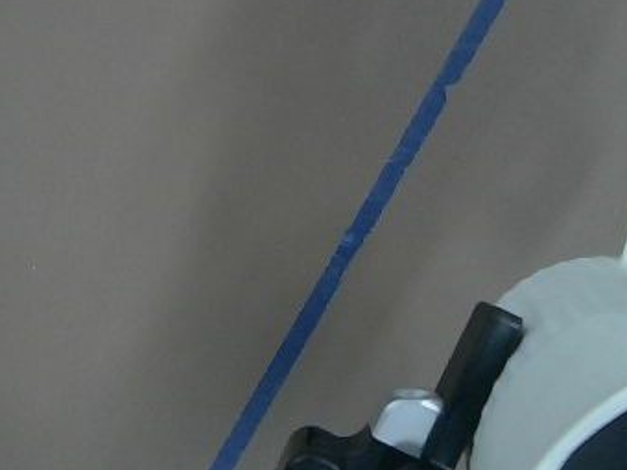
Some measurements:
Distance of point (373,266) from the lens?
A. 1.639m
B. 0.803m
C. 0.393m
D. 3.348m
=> C. 0.393m
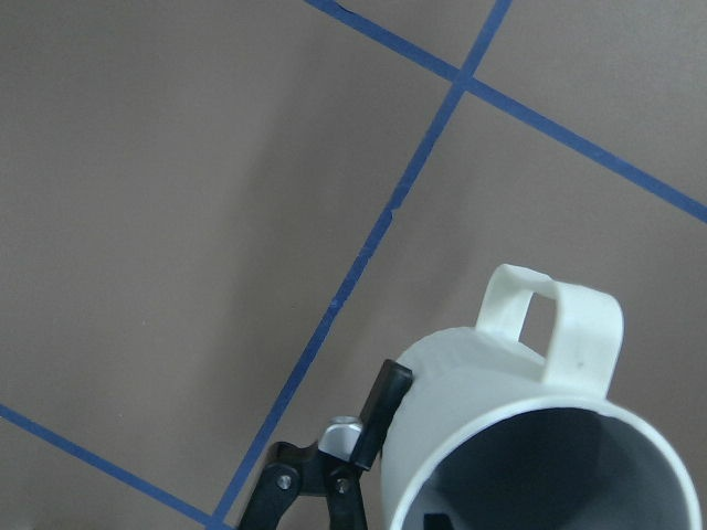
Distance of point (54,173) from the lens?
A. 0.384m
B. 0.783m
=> A. 0.384m
